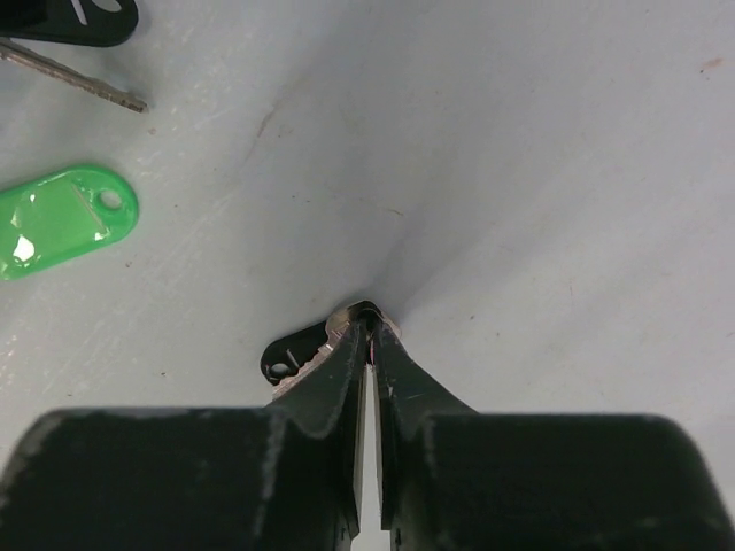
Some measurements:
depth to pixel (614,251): 6.4 inches
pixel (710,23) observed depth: 5.0 inches
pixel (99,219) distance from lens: 4.8 inches
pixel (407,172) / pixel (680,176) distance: 3.8 inches
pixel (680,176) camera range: 5.9 inches
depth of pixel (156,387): 6.2 inches
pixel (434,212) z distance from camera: 5.6 inches
